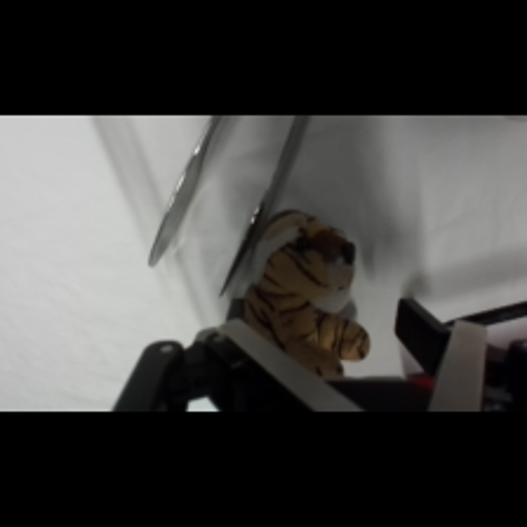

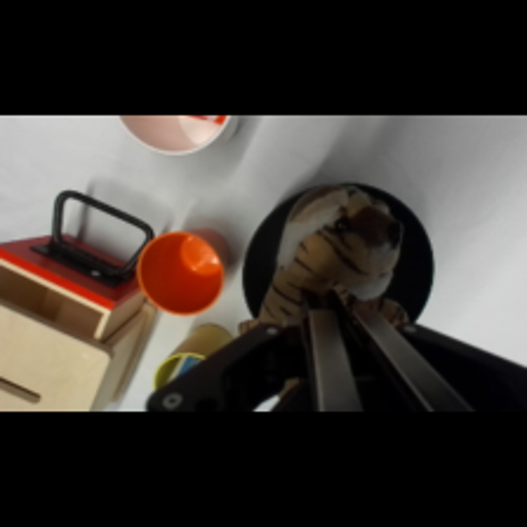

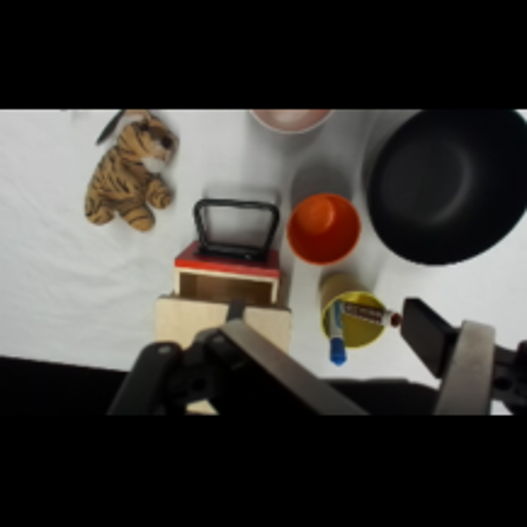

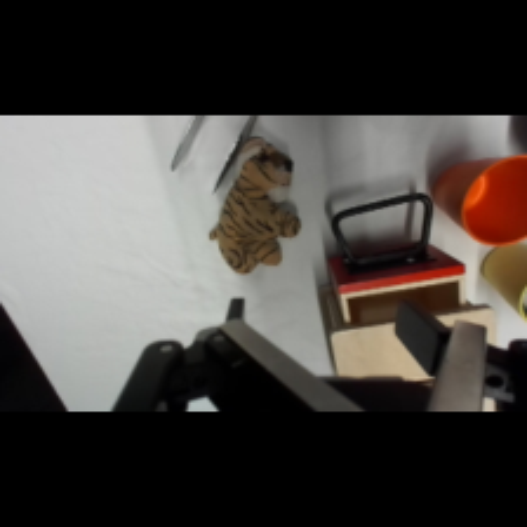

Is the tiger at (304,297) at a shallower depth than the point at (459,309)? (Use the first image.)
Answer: yes
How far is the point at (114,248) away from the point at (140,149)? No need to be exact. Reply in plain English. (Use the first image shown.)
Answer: 3 inches
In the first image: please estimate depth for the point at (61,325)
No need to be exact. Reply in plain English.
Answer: The camera is 10 inches from the point at (61,325).
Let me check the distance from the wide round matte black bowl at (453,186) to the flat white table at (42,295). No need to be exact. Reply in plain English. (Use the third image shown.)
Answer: Estimated: 24 inches.
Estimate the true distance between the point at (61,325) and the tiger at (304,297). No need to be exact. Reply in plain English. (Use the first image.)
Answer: Best guess: 9 inches.
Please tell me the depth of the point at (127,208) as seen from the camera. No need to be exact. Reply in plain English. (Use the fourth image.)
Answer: 14 inches or so.
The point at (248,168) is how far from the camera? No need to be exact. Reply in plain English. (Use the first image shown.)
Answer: The camera is 8 inches from the point at (248,168).
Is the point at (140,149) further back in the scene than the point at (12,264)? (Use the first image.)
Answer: no
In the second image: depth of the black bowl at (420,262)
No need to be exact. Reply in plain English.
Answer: Depth: 11 inches.
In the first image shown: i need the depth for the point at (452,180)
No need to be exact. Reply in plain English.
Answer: I'd say 7 inches.
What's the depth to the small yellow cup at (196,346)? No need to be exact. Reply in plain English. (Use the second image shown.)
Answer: Depth: 12 inches.
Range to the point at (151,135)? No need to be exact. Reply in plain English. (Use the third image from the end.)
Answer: Roughly 9 inches from the viewpoint.
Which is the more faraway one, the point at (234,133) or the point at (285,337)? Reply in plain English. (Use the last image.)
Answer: The point at (285,337), by depth.
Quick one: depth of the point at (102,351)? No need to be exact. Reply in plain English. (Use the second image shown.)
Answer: Looks like 10 inches.
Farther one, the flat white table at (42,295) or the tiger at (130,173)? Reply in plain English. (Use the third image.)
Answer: I think the flat white table.
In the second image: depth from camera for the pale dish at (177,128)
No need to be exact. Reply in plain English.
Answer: Maybe 11 inches.
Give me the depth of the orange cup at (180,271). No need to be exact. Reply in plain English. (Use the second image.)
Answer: Somewhere near 13 inches.
